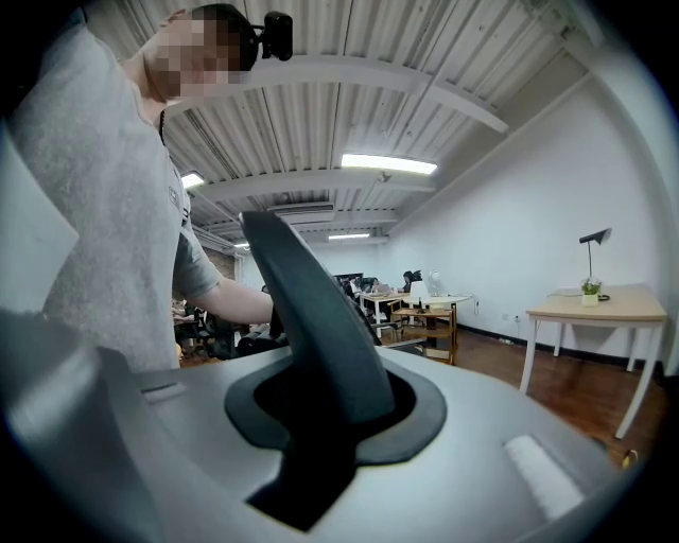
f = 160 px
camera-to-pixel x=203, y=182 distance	4.4 feet
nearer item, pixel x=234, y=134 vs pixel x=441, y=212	Pixel x=234, y=134
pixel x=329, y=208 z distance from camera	10.2 feet
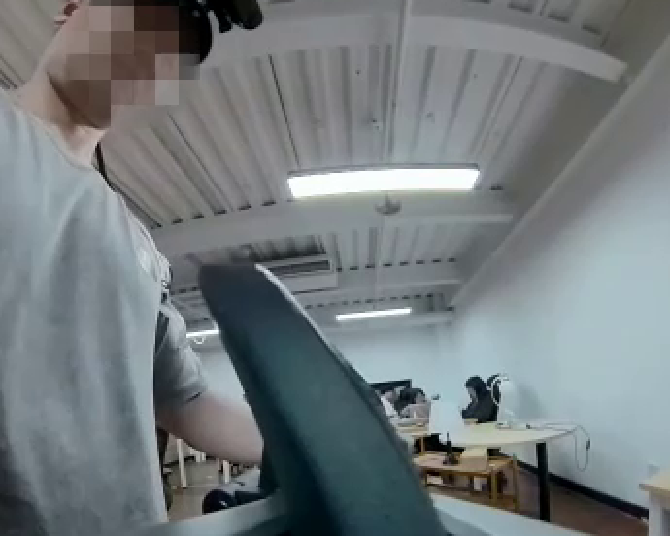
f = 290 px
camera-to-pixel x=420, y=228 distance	10.9 feet
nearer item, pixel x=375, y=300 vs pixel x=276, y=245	Pixel x=276, y=245
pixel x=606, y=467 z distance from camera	3.9 feet
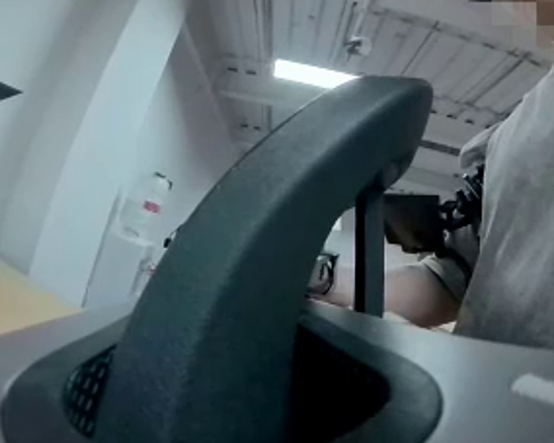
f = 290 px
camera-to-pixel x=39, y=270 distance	3.4 feet
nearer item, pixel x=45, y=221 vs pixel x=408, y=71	Pixel x=45, y=221
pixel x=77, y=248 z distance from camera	4.2 feet
